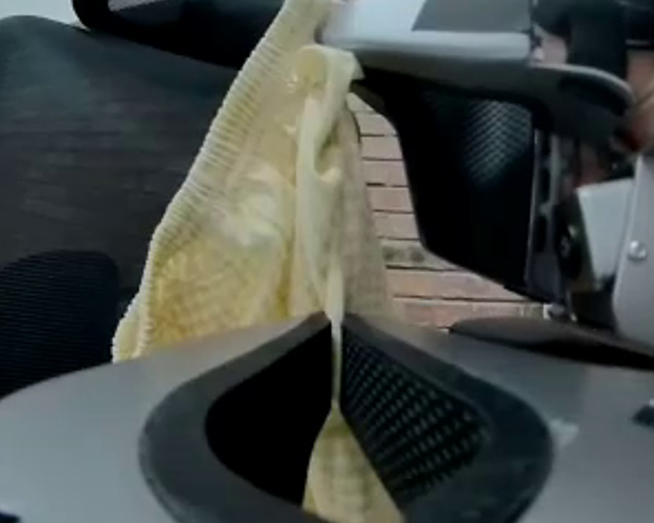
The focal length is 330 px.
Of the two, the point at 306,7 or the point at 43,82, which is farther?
the point at 43,82

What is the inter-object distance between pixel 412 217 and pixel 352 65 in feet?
2.08

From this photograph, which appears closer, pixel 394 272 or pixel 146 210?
pixel 146 210

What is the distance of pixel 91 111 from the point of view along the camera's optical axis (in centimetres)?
30.9

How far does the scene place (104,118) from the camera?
316mm

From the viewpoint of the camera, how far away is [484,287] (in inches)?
26.62

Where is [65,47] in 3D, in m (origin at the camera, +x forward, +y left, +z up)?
(0.298, 0.343, 0.245)

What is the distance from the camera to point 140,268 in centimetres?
31.3

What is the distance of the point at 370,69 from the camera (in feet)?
0.34

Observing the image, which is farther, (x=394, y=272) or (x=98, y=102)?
(x=394, y=272)

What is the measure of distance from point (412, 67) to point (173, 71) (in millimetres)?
419

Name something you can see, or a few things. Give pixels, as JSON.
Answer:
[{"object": "cloth", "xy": [252, 206]}]

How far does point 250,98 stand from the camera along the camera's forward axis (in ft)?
0.35

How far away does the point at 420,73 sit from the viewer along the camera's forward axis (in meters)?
0.09

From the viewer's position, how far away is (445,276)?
69.3 cm

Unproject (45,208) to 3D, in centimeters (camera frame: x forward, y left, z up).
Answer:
(27.3, 27.7, 3.3)

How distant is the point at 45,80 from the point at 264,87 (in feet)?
1.25

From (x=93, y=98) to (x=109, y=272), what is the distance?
0.682 feet
